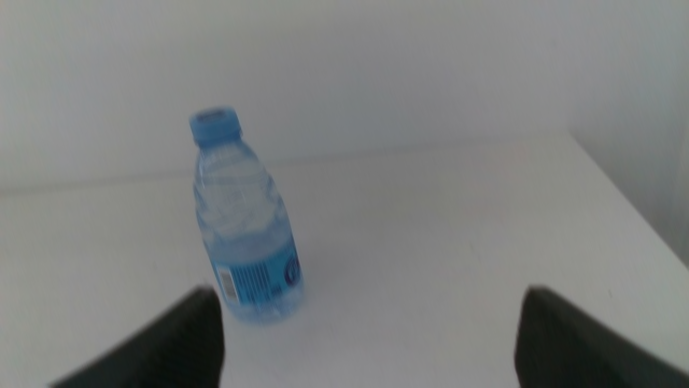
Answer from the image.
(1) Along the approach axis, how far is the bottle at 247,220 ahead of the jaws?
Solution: 214 millimeters ahead.
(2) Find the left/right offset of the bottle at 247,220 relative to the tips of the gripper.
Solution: Probably 76 millimeters to the left.
